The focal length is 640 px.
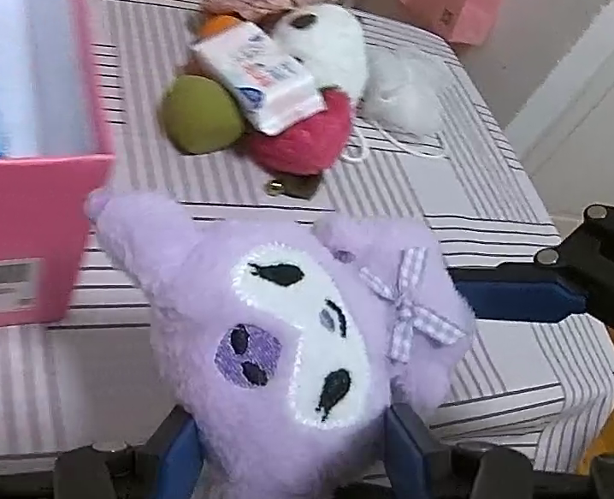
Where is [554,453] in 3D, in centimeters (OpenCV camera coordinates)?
(16.9, 13.7, 39.7)

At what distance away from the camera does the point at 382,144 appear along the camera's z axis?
0.47 metres

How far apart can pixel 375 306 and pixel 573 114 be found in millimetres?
1021

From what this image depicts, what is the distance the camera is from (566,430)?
0.40 m

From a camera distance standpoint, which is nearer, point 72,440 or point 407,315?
point 407,315

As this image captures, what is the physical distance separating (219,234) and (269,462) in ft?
0.20

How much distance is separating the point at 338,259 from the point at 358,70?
0.864 ft

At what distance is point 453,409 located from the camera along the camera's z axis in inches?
13.46

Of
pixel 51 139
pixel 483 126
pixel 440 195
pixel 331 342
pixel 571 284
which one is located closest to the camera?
pixel 331 342

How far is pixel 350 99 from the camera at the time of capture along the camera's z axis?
1.361ft

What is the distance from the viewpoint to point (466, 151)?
1.679ft

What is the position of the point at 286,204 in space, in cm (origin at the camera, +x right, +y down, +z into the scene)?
(-1.2, -2.7, 38.3)

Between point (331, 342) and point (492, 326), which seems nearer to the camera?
point (331, 342)

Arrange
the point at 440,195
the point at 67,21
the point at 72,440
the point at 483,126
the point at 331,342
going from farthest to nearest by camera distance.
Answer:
the point at 483,126 > the point at 440,195 > the point at 67,21 > the point at 72,440 > the point at 331,342

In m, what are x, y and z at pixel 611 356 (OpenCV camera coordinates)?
(0.231, 0.079, 0.442)

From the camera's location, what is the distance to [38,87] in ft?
1.08

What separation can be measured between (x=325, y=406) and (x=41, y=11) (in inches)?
11.56

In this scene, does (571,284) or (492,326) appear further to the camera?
(492,326)

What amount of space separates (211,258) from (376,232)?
5.4cm

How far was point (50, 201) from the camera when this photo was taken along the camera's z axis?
0.20m

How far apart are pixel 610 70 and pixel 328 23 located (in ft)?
2.55

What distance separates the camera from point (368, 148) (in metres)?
0.45

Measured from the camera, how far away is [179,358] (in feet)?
0.51
